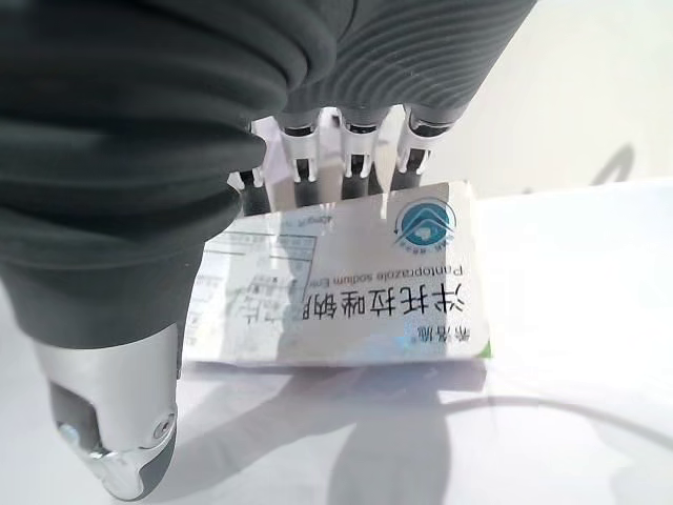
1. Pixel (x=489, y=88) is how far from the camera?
40.1 centimeters
